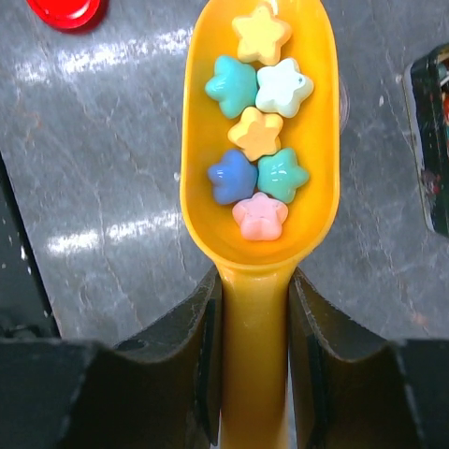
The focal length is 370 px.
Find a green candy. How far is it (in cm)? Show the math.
Position in the image: (281, 177)
Opposite edges: (268, 156), (293, 197)
Span in the image = √((293 - 268)² + (197 - 156)²) = 48 px
True span ≈ 1.9 cm
Distance from the camera = focal length × true span / span in the image = 370 × 1.9 / 48 = 14.6 cm
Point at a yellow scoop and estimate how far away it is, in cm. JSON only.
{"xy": [256, 270], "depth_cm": 12.0}
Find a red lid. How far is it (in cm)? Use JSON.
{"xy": [63, 14], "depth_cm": 29.9}
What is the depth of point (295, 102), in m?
0.141
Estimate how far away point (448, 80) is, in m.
0.327
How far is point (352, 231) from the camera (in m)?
0.366
